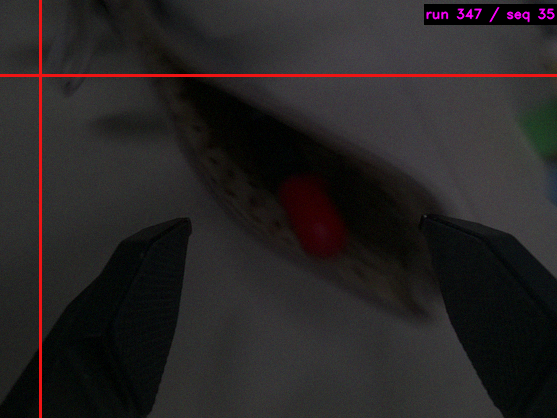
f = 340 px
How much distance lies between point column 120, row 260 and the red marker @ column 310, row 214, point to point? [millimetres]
118
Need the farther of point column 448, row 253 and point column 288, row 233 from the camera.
point column 288, row 233
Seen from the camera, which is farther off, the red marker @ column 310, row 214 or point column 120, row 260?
red marker @ column 310, row 214
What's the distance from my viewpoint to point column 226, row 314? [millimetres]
178
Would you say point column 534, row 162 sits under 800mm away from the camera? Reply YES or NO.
YES
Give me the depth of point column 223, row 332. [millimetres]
176
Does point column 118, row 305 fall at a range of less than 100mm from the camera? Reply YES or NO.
YES
